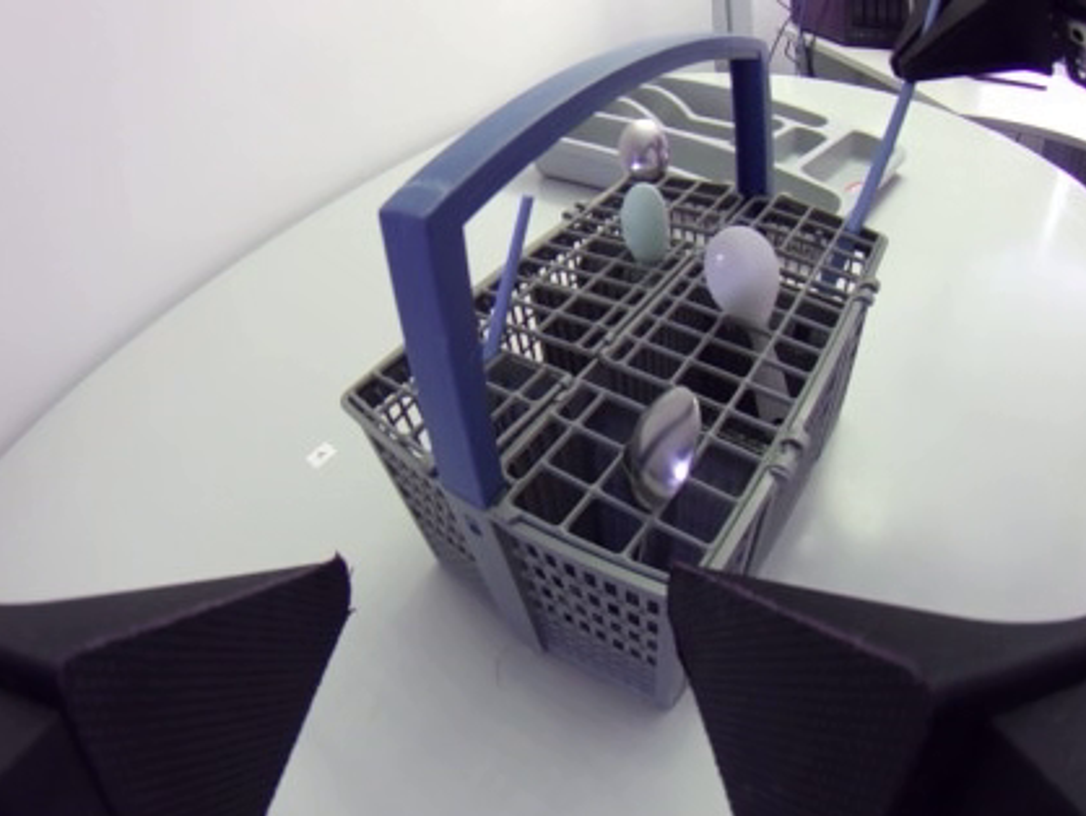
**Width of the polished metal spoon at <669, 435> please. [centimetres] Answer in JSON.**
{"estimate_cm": 1.8}

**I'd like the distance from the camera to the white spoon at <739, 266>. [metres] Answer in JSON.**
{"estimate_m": 0.186}

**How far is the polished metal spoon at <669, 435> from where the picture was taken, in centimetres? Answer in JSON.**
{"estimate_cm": 15.4}

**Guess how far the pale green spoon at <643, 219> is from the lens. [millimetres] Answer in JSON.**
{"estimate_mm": 228}

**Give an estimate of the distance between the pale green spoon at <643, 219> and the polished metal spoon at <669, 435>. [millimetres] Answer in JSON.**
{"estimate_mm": 114}

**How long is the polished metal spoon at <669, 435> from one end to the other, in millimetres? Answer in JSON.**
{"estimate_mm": 34}

